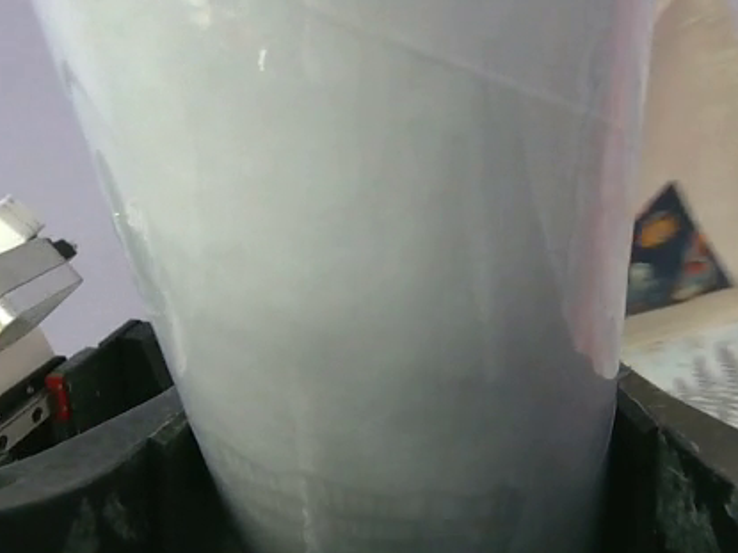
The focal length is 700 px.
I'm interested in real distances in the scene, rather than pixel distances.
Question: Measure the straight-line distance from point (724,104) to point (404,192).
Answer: ~13.5 inches

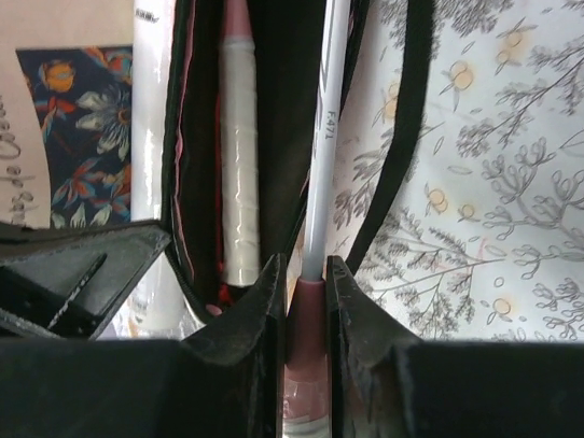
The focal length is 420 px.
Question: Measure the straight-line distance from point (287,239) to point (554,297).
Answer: ~6.2 inches

